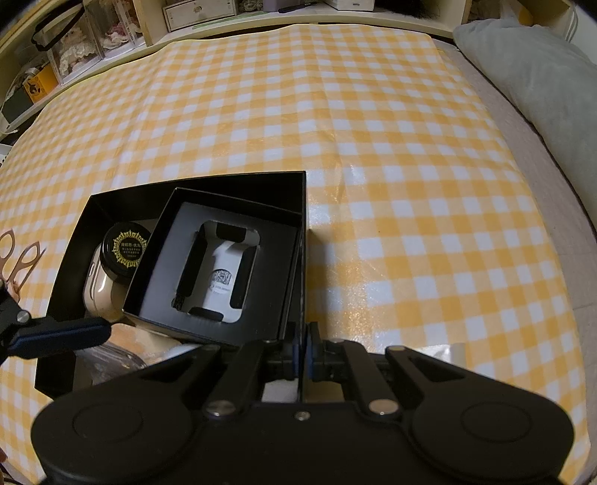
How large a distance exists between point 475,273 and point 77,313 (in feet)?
1.128

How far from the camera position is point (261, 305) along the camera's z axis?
0.168m

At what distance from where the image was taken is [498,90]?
0.343 meters

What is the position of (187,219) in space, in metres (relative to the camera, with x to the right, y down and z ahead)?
(-0.083, -0.028, 0.184)

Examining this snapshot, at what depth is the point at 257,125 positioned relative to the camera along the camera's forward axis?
29.5cm

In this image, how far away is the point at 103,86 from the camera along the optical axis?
0.376 meters

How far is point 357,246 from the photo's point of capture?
0.225 meters

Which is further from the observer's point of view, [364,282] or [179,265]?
[364,282]

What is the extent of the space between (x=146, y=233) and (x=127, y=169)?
0.150 metres

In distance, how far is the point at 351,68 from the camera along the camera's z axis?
34.0cm

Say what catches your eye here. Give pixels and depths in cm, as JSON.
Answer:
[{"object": "big black box", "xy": [238, 179], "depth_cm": 18.6}, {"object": "smaller black box", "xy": [216, 269], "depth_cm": 19.5}, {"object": "cream case", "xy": [97, 291], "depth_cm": 17.5}, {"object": "black round jar", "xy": [126, 246], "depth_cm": 18.3}]

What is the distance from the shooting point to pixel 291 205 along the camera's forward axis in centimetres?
20.3

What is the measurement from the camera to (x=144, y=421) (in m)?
0.045

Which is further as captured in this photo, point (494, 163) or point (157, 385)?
point (494, 163)

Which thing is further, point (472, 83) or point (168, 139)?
point (472, 83)

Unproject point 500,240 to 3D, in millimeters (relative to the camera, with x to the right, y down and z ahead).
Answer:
(191, -18, 222)

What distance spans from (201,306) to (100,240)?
13.0cm

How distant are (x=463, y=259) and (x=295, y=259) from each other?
150 mm
